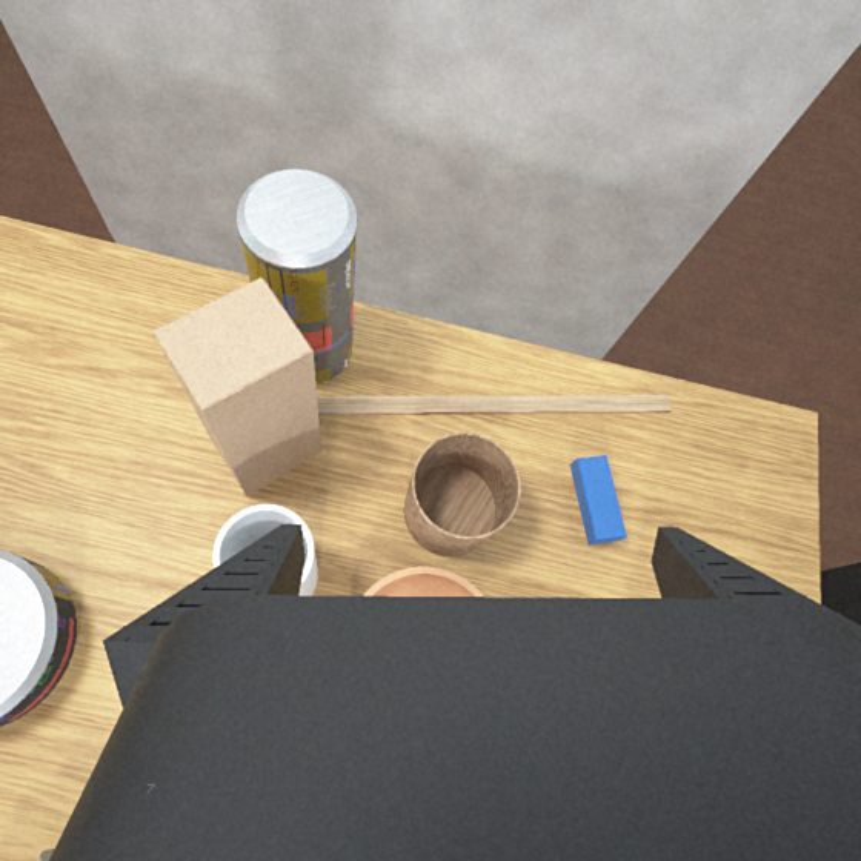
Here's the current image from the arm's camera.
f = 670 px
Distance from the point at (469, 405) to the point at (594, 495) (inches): 3.7
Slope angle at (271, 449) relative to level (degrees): 90
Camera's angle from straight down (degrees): 21
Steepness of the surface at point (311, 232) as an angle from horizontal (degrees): 0
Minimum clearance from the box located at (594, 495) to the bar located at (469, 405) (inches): 1.3
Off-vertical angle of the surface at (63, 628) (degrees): 1
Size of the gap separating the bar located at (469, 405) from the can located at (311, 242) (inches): 0.3
